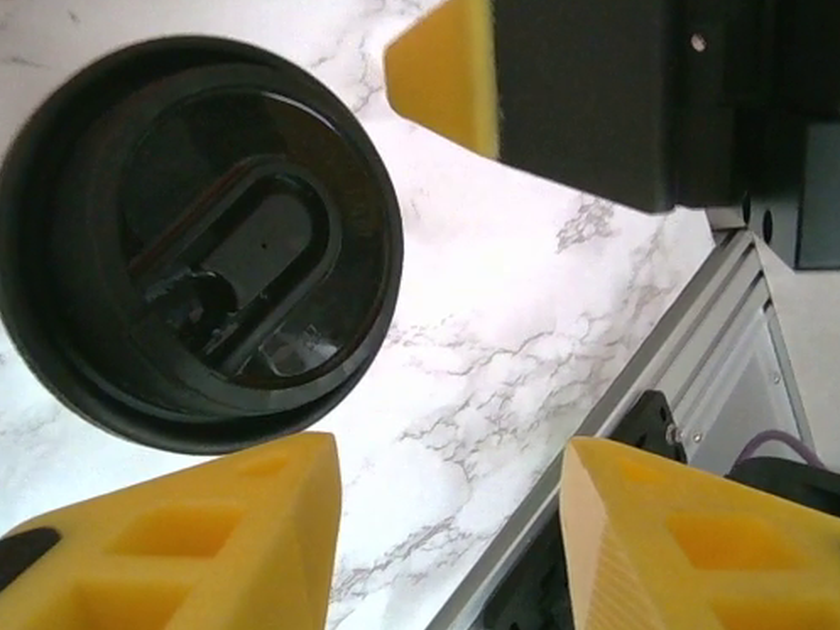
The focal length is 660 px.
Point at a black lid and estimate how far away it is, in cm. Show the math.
Location: (196, 244)
Edge pixels: (49, 99), (344, 394)
Size in the image = sqrt((344 - 49)**2 + (394 - 99)**2) = 417 px
Real size ~ 8.5 cm
Distance = focal length * real size / size in the image = 660 * 8.5 / 417 = 13.5 cm
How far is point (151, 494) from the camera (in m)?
0.072
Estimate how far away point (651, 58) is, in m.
0.120
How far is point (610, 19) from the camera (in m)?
0.119
